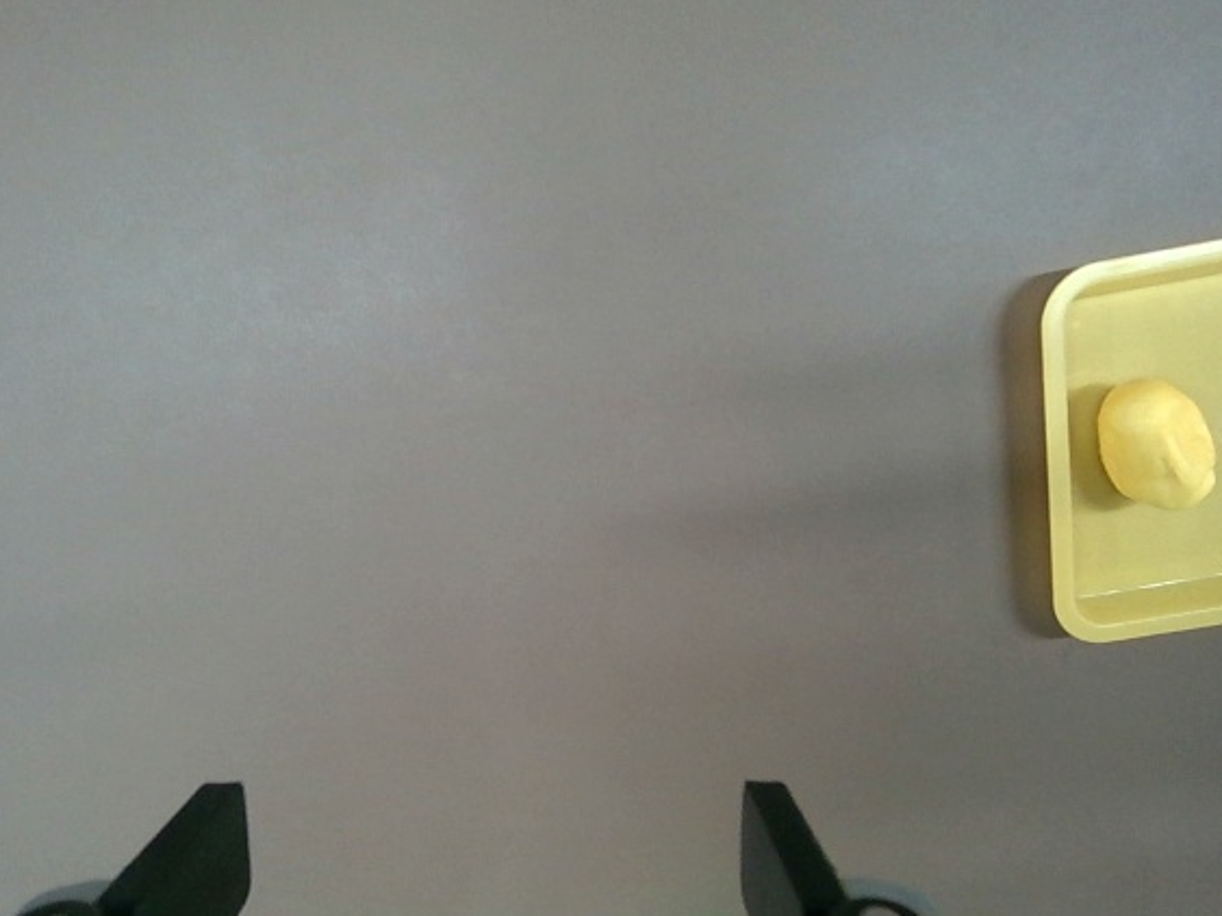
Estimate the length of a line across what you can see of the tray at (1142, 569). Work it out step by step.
True span ≈ 25.6 cm
Edges: (1139, 257), (1139, 634)
Apparent span = 634 - 257 = 377 px
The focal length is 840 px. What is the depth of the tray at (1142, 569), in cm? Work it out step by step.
Depth = focal length * true span / apparent span = 840 * 25.6 / 377 = 57.0 cm
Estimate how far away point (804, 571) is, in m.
0.610
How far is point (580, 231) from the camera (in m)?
0.565
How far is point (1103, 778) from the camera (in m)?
0.633
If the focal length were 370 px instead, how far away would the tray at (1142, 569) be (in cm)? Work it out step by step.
Depth = focal length * true span / apparent span = 370 * 25.6 / 377 = 25.1 cm
